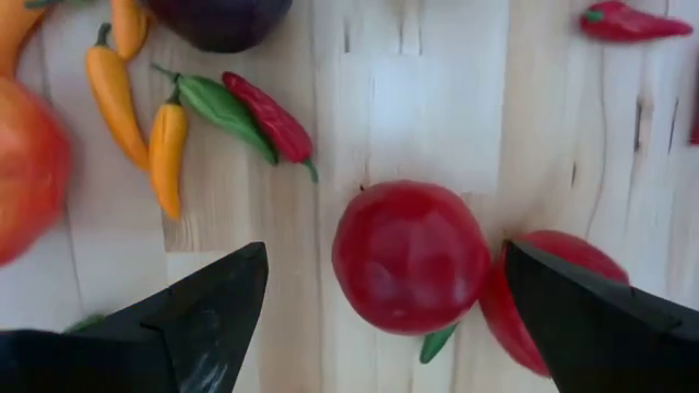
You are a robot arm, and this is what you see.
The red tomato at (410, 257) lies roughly 2.9 centimetres from the fingertips.
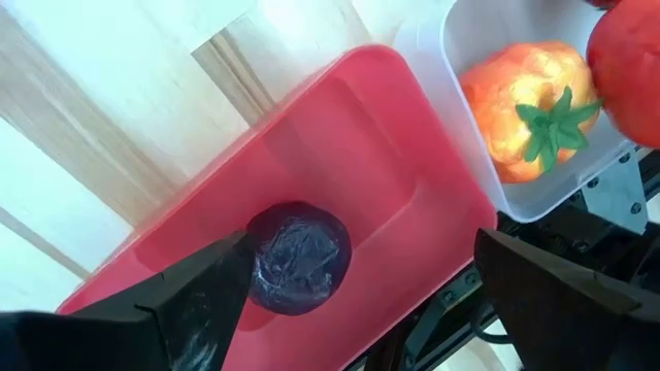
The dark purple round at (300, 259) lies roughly 6.6 centimetres from the fingertips.
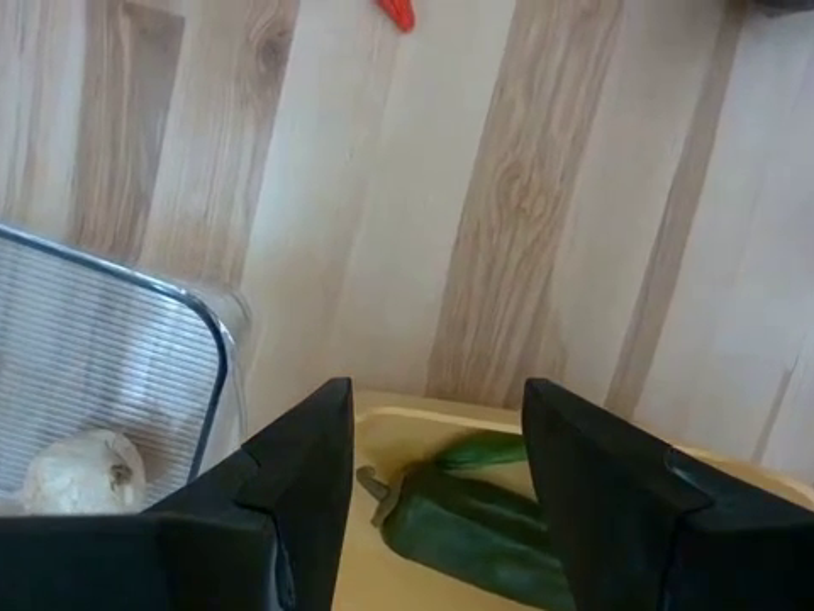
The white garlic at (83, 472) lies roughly 16.7 centimetres from the fingertips.
